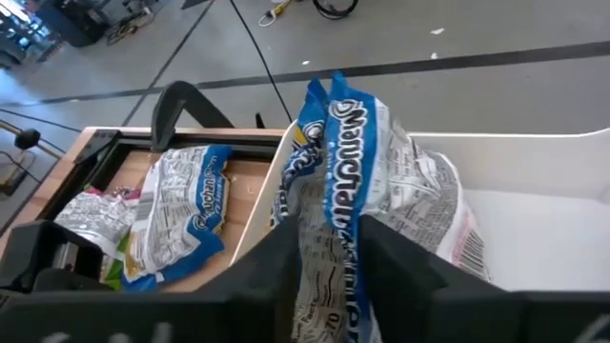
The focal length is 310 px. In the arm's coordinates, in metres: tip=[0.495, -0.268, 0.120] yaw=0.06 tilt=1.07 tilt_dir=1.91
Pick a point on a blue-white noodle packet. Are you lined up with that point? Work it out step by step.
Blue-white noodle packet: at (367, 171)
Where the gripper would land if lowered vertically: (332, 225)
Error right in the image ≈ 0.016 m
Error up in the image ≈ 0.016 m
Image right, in the arm's axes = (cos(yaw), sin(yaw)) = (cos(0.06), sin(0.06)) = (0.998, 0.060)
Image up, in the arm's axes = (-sin(yaw), cos(yaw)) = (-0.060, 0.998)
Move = error right × image right + error up × image up = 0.016 × (0.998, 0.060) + 0.016 × (-0.060, 0.998) = (0.015, 0.017) m
Target = tip + move = (0.495, -0.268) + (0.015, 0.017) = (0.510, -0.251) m
Length of the move = √(0.015² + 0.017²) = 0.023 m
Lined up (within 0.02 m)? 0.023 ≥ 0.02, so no
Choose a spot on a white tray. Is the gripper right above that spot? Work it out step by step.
White tray: at (534, 206)
Where the gripper would land if lowered vertically: (332, 225)
Error right in the image ≈ 0.088 m
Error up in the image ≈ 0.046 m
Image right, in the arm's axes = (cos(yaw), sin(yaw)) = (cos(0.06), sin(0.06)) = (0.998, 0.060)
Image up, in the arm's axes = (-sin(yaw), cos(yaw)) = (-0.060, 0.998)
Move = error right × image right + error up × image up = 0.088 × (0.998, 0.060) + 0.046 × (-0.060, 0.998) = (0.085, 0.051) m
Target = tip + move = (0.495, -0.268) + (0.085, 0.051) = (0.580, -0.217) m
Length of the move = √(0.085² + 0.051²) = 0.099 m
Lined up (within 0.02 m)? 0.099 ≥ 0.02, so no
